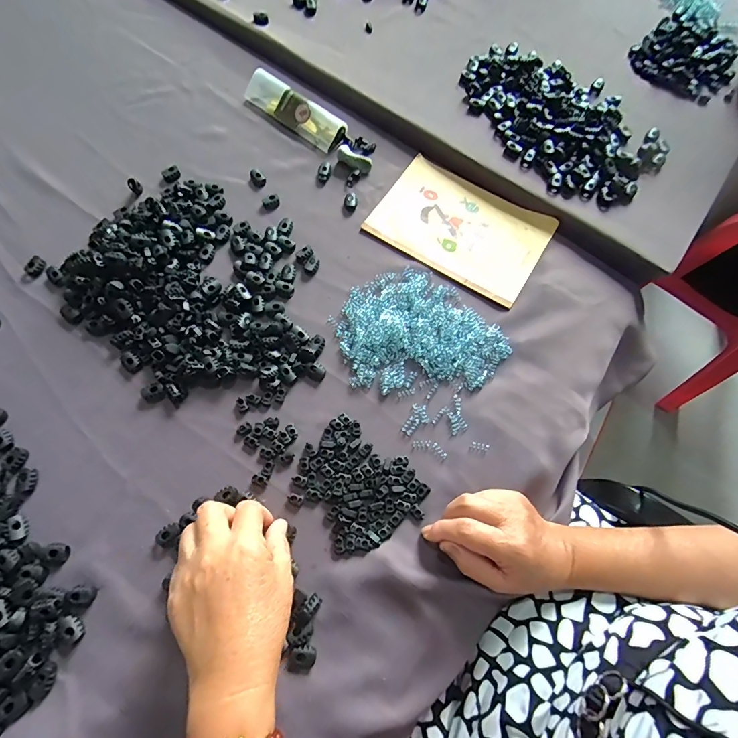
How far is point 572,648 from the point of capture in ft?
1.13

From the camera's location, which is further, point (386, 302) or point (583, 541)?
point (386, 302)

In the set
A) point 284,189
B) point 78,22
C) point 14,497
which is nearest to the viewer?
point 14,497

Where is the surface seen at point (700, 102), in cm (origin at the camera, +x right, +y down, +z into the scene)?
(49.2, -39.5, 59.8)

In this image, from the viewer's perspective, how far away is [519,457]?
16.29 inches

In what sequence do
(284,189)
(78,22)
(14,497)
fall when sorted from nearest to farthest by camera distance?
1. (14,497)
2. (284,189)
3. (78,22)

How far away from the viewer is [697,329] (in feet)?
3.31

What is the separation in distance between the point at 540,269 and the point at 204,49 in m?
0.59

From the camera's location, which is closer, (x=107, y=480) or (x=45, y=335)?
(x=107, y=480)

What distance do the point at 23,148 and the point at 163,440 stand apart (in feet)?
1.48

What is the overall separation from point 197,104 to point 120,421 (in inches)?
17.98

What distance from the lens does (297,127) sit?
55.7 cm

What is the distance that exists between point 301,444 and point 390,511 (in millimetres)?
109

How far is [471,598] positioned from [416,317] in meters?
0.28

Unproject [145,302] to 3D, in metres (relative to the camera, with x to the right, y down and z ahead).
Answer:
(-0.243, -0.073, 0.439)

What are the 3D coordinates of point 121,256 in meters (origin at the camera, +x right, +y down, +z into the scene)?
(-0.264, -0.120, 0.429)

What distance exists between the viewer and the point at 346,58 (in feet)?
1.97

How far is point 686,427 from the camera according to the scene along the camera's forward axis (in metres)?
1.00

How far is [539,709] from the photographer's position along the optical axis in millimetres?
327

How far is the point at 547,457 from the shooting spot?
421mm

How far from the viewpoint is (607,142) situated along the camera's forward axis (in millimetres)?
528

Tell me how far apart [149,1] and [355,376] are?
71.1 centimetres

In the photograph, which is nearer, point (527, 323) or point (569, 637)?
point (569, 637)
